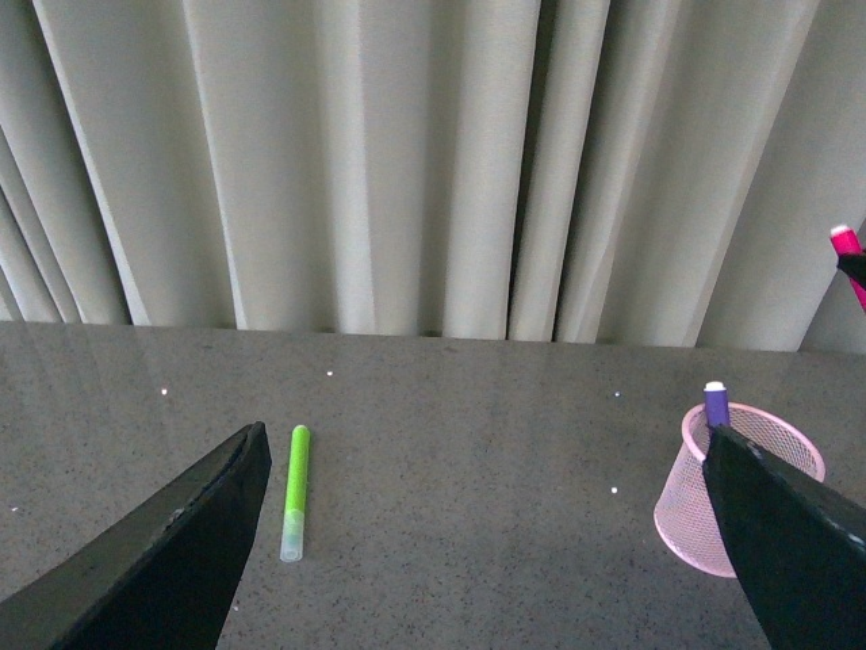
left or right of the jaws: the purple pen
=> Right.
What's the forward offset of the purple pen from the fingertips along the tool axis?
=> 240 millimeters.
